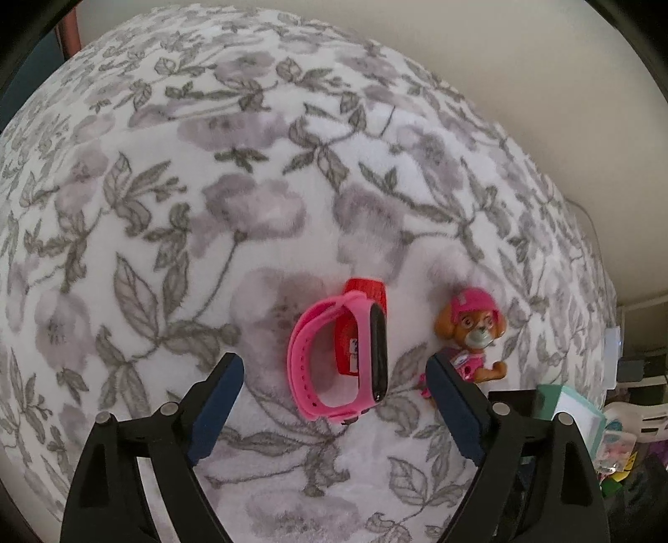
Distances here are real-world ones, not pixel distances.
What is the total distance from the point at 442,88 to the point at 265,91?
0.23 meters

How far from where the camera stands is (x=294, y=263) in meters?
0.14

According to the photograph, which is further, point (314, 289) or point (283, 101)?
point (283, 101)

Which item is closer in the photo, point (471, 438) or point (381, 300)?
point (471, 438)

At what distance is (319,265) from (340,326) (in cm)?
3.8

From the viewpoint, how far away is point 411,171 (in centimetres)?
17.6

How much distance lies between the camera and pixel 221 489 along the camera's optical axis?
10.5 centimetres

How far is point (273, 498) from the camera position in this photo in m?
0.11

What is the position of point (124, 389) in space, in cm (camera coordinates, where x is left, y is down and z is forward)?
(12.0, 5.9, 10.3)

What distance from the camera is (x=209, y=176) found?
140 millimetres

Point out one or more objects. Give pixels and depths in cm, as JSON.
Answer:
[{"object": "floral blanket", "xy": [209, 208], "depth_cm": 13.7}]

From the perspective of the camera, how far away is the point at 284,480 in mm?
116

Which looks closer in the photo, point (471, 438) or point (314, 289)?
point (471, 438)

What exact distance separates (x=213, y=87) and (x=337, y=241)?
0.602ft

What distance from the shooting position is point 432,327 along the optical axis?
15.7cm

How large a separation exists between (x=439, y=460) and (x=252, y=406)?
134mm

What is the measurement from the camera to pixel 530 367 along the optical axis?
0.18 meters

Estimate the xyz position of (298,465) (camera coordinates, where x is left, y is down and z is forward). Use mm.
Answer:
(20, 102, 120)
